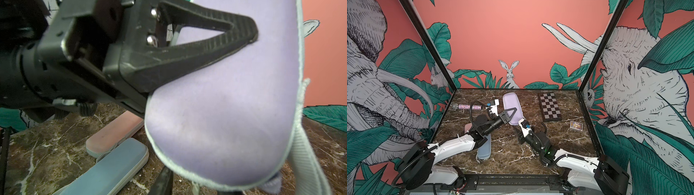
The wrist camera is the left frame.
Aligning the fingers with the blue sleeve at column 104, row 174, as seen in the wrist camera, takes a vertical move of 7 inches down.
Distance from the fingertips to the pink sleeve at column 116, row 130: 14 inches.
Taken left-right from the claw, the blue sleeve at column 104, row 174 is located 7 inches left.
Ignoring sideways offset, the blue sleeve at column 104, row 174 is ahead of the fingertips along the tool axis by 4 inches.
